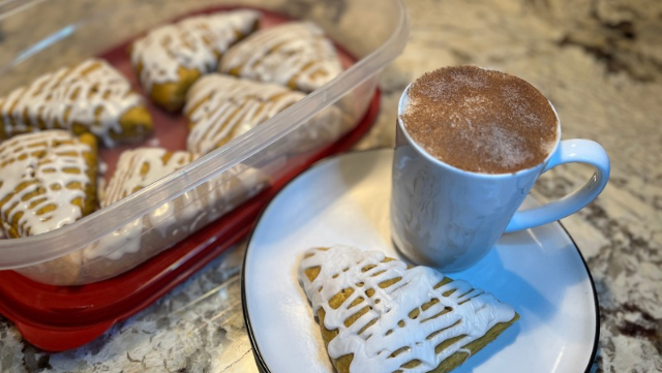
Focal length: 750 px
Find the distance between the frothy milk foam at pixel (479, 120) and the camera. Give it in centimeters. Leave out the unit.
39.0
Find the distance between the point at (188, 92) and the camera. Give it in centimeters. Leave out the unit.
58.7
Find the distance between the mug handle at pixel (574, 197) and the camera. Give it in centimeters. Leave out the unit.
41.6
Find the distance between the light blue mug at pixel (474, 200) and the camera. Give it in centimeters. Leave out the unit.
38.4
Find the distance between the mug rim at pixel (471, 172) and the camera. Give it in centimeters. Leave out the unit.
36.9
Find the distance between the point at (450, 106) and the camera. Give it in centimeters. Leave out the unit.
39.8
